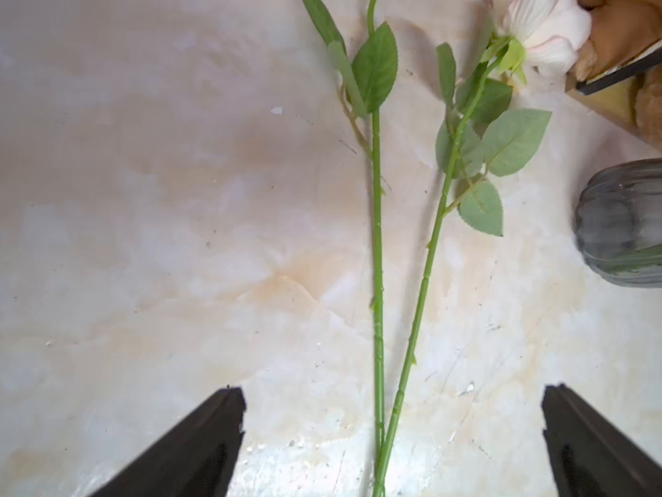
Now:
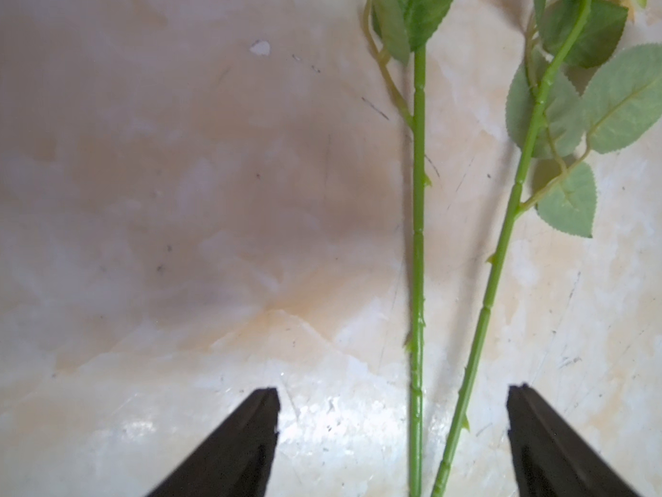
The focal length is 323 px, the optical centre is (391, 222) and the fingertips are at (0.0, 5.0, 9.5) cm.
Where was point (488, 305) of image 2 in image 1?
[426, 276]
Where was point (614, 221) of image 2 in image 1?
[519, 226]
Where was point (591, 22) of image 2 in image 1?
[487, 95]
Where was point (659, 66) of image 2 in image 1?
[528, 121]
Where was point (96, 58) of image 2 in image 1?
[179, 115]
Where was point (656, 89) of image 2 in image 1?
[529, 135]
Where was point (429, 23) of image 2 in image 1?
[380, 96]
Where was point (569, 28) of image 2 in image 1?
[472, 99]
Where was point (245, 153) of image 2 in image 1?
[265, 173]
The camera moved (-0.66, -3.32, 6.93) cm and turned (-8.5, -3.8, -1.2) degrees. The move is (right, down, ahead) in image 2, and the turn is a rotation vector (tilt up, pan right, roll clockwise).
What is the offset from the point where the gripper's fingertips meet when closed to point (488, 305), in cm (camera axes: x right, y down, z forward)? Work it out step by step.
Same point in image 1: (426, 276)
Lens distortion: small
Without the rotation = (426, 276) rotated by (8.5, 3.8, 1.2) degrees = (447, 229)
Disparity in y = 229 − 305 = -76 px
Pixels from centre = 229 − 222 = 7 px
Depth = (focal length × move down − pixels from centre × move ahead) ÷ disparity = (323 × (-3.32) − 7 × 6.93) ÷ (-76) = (-1072.36 − 48.51) ÷ (-76) = -1120.87 ÷ (-76) = 14.7 cm
Right of the camera ≈ 4.4 cm
Down from the camera ≈ 3.5 cm
From the fingertips = (right, down, depth) − fingertips = (4.4, 3.5, 14.7) − (0.0, 5.0, 9.5) = (4.4, -1.5, 5.2) cm
Is that point where the fingertips would close? no
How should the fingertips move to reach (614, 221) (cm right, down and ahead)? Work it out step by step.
Same point in image 1: (519, 226)
Lens distortion: small
Without the rotation = (519, 226) rotated by (8.5, 3.8, 1.2) degrees = (546, 180)
Disparity in x = 546 − 614 = -68 px
Pixels from centre = 546 − 391 = 155 px
Depth = (focal length × move right − pixels from centre × move ahead) ÷ disparity = (323 × (-0.66) − 155 × 6.93) ÷ (-68) = (-213.18 − 1074.15) ÷ (-68) = -1287.33 ÷ (-68) = 18.9 cm
Right of the camera = (x − centre x) × depth ÷ focal length = (614 − 391) × 18.9 ÷ 323 = 13.0 cm
Down from the camera = (y − centre y) × depth ÷ focal length = (221 − 222) × 18.9 ÷ 323 = -0.1 cm
From the fingertips = (right, down, depth) − fingertips = (13.0, -0.1, 18.9) − (0.0, 5.0, 9.5) = (13.0, -5.1, 9.4) cm
Is that point where the fingertips would close? no
